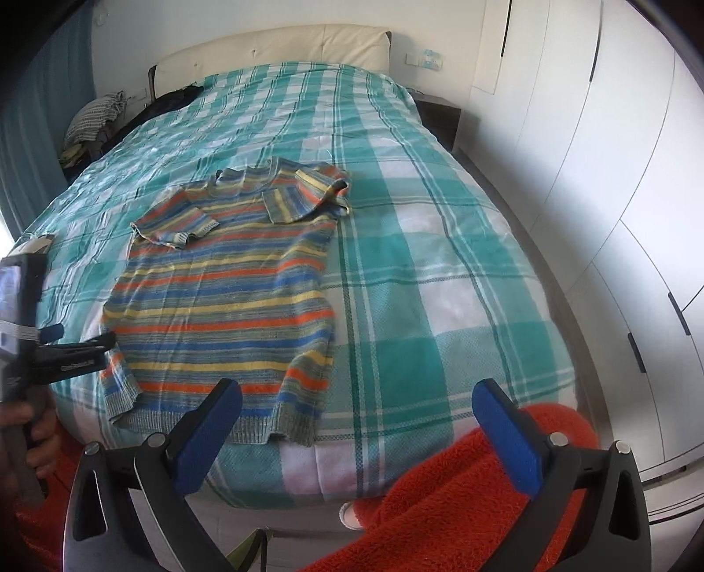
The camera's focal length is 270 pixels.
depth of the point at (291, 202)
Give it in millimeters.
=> Maybe 428 mm.
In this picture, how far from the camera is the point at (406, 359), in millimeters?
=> I'd say 276 mm.
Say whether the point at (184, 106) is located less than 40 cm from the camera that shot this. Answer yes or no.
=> No
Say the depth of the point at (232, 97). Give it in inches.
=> Maybe 40.7 in.
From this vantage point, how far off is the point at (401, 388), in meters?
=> Close to 0.256 m.
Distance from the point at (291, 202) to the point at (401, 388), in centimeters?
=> It comes to 34.3 cm.
